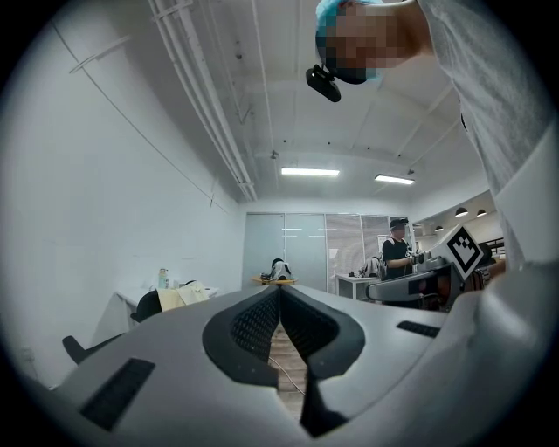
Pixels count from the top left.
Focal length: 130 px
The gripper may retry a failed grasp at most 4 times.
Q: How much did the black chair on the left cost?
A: The photo can't show what the chair cost, so I can't tell.
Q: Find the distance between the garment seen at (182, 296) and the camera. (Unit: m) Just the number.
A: 0.37
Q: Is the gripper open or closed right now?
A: It looks open.
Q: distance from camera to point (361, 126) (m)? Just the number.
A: 2.18
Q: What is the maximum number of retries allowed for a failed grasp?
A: 4 retries
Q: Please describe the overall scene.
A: This is a wide fisheye view of a white-walled room with bright ceiling lights and pipes overhead. A person wearing a blue head covering leans in at the upper right, and another person in dark clothing stands farther back on the right. Dark gripper fingers fill the lower middle, with a chair and a table on the left and glass panels at the far end.
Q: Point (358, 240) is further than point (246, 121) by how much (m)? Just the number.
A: 1.03
